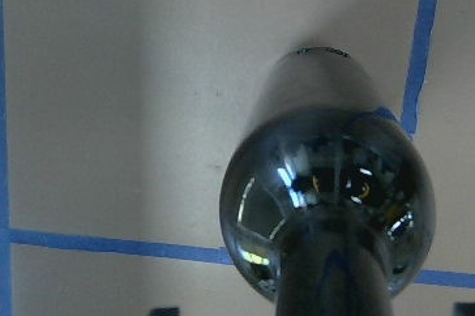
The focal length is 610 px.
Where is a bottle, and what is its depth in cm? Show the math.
Position in the image: (326, 187)
Edges: (222, 234), (432, 234)
Size in pixels = 432 - 222 = 210 px
Physical size: about 6.8 cm
Distance from the camera = focal length * physical size / size in pixels = 610 * 6.8 / 210 = 19.8 cm
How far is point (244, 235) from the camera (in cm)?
18.9
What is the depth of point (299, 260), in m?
0.162
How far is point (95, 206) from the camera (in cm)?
37.4
